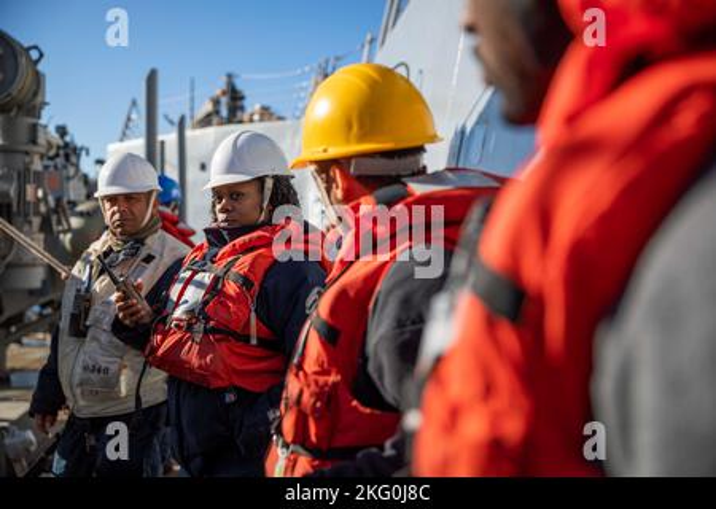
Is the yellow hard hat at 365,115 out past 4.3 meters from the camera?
nope

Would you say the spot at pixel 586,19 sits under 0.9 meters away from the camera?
nope

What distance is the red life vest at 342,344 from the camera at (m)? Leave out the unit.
2.22

